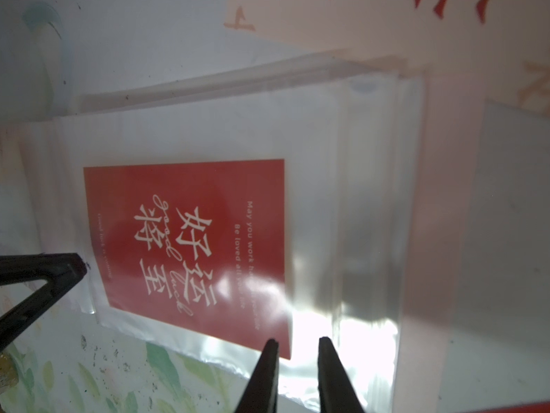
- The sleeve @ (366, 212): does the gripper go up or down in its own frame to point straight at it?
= up
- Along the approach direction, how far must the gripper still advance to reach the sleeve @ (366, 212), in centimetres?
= 2.7
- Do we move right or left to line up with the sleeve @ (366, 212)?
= right
